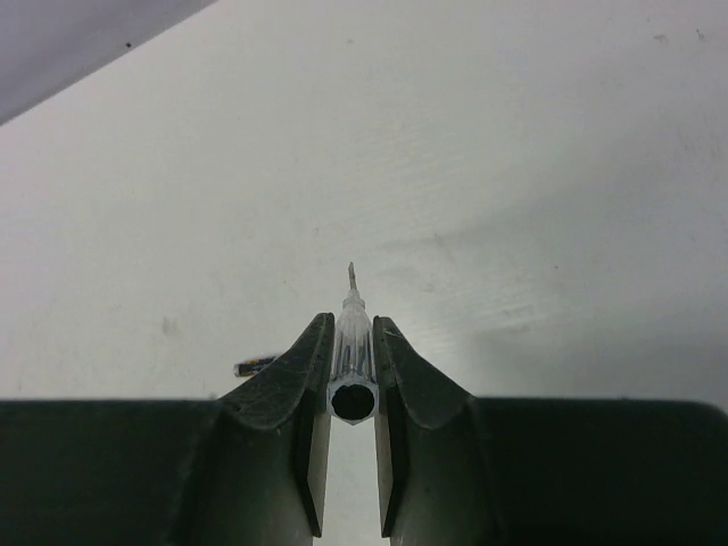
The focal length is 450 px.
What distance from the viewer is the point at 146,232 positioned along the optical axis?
0.358 meters

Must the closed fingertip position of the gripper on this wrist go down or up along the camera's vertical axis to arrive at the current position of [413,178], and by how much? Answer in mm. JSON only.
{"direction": "up", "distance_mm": 74}

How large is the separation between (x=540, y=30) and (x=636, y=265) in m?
0.139

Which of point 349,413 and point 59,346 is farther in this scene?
point 59,346

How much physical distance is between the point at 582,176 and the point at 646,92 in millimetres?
50

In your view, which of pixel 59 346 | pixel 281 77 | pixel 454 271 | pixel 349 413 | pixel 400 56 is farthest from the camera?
pixel 59 346

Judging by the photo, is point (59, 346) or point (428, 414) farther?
point (59, 346)

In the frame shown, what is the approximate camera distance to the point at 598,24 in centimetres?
23.3

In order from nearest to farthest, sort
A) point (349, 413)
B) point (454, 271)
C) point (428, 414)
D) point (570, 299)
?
1. point (428, 414)
2. point (349, 413)
3. point (570, 299)
4. point (454, 271)

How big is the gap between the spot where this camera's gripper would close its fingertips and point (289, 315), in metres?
0.147

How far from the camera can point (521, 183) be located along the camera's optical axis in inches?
9.40

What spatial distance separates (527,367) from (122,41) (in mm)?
441

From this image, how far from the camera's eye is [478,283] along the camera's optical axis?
9.51 inches

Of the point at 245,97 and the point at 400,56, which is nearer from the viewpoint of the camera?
the point at 400,56

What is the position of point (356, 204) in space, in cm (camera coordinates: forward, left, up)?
(28.0, 0.3, 4.2)

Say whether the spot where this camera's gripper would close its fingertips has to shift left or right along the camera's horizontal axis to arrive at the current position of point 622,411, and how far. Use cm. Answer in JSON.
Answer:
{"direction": "right", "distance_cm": 2.3}

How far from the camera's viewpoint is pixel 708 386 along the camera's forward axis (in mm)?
193

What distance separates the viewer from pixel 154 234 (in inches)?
13.92

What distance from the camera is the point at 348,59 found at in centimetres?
29.6

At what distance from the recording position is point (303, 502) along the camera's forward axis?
69 mm

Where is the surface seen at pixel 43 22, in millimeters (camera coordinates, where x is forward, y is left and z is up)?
(400, 287, 225)

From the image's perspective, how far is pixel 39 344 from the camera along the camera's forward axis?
399mm

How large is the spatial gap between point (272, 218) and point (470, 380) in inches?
6.53

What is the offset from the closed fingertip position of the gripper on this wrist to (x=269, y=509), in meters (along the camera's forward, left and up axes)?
(-0.093, 0.009, -0.011)

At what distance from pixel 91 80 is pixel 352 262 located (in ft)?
1.106

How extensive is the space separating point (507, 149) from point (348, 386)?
0.616 ft

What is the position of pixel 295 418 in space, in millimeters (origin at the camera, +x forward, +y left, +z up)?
(67, 10, -22)
